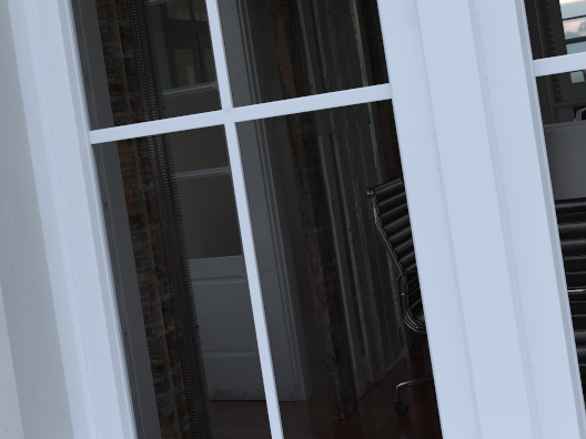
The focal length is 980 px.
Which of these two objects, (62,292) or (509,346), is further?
(62,292)

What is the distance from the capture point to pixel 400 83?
1.40 m

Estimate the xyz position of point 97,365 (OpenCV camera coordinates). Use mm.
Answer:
(-336, 250, 1685)

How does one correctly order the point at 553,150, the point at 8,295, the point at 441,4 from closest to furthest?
the point at 441,4 < the point at 8,295 < the point at 553,150

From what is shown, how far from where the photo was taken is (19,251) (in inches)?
63.4

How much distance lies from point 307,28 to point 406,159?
11.2 ft

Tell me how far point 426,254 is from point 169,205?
6.88 ft

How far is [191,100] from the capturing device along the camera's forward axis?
4.93m

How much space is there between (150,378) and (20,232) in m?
1.75

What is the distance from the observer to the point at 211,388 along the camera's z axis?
512 centimetres

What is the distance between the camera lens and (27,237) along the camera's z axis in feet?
5.35

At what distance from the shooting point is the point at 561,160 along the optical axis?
11.9ft

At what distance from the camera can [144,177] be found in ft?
11.0

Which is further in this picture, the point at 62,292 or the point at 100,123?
the point at 100,123

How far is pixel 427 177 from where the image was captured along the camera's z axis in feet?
4.63

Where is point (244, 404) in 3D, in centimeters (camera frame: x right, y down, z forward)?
(-25, 92, 500)

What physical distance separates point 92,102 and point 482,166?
2.00m

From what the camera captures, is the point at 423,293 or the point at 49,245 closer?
the point at 423,293

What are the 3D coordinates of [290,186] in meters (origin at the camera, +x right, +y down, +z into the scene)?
(-0.02, -0.26, 7.88)

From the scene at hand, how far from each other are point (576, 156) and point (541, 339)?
7.73 feet

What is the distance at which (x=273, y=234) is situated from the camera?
4.85 metres

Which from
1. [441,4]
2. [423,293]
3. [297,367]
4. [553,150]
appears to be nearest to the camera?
[441,4]

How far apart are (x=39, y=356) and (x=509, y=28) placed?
0.92 meters
